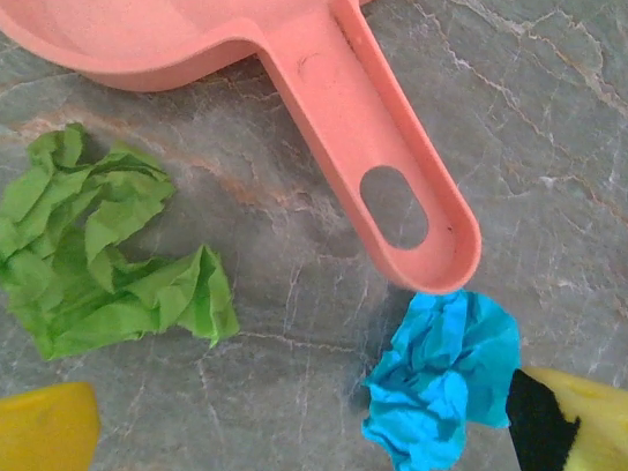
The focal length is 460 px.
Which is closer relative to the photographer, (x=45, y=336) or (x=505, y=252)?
(x=45, y=336)

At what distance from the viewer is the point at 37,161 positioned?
0.370ft

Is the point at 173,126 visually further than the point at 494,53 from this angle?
No

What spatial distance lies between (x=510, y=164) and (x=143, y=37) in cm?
13.0

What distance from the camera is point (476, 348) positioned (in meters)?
0.14

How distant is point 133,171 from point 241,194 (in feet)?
0.12

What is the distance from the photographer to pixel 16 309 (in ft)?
0.37

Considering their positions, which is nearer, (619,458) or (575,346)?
(619,458)

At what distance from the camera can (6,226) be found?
10.0 cm

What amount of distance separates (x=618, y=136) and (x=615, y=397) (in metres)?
0.13

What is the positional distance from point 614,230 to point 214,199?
5.83 inches

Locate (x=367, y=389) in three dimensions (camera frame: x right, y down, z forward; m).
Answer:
(0.018, 0.052, 0.156)

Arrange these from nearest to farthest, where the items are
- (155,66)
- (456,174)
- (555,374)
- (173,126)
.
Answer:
1. (555,374)
2. (155,66)
3. (173,126)
4. (456,174)

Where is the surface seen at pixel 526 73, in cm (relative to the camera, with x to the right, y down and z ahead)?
(7.6, -5.8, 16.3)

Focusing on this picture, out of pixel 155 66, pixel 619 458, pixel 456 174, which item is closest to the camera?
pixel 619 458

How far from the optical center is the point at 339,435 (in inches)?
6.10

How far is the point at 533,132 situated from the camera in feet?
0.54

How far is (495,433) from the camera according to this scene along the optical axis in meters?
0.17

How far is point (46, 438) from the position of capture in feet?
0.25

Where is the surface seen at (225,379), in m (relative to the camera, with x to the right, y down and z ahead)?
(-0.029, 0.046, 0.146)

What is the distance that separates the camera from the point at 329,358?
153 mm

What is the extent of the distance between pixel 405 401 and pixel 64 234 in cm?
10.5

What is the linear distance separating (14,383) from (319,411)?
0.10 metres
